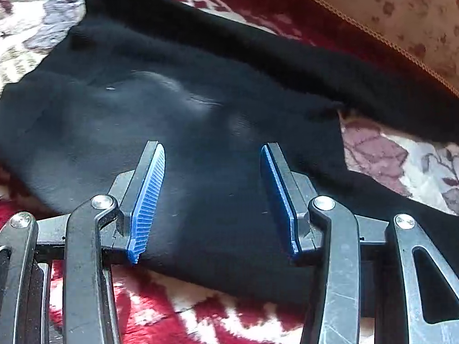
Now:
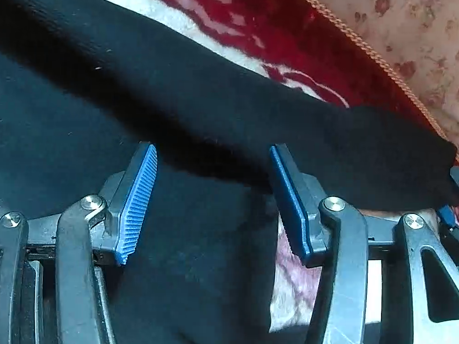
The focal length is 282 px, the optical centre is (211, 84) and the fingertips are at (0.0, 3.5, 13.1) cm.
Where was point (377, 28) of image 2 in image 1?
[388, 25]
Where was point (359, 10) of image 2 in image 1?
[373, 15]
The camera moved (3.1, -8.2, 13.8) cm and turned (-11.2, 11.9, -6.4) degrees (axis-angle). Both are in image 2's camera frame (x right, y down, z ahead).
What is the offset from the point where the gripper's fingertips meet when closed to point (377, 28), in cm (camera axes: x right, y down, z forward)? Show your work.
Match in image 1: (388, 25)
Lens distortion: too large to triangulate
Estimated depth ≈ 26.6 cm
Right of the camera ≈ 18.2 cm
Down from the camera ≈ -6.2 cm
From the fingertips = (right, down, depth) − fingertips = (18.2, -6.2, 26.6) − (0.0, 3.5, 13.1) = (18.2, -9.7, 13.5) cm
Between the fingers? no
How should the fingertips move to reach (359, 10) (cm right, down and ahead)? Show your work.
Match in image 1: (373, 15)
Lens distortion: too large to triangulate
Estimated depth ≈ 26.1 cm
Right of the camera ≈ 15.7 cm
Down from the camera ≈ -7.8 cm
From the fingertips = (right, down, depth) − fingertips = (15.7, -7.8, 26.1) − (0.0, 3.5, 13.1) = (15.7, -11.3, 13.0) cm
Between the fingers? no
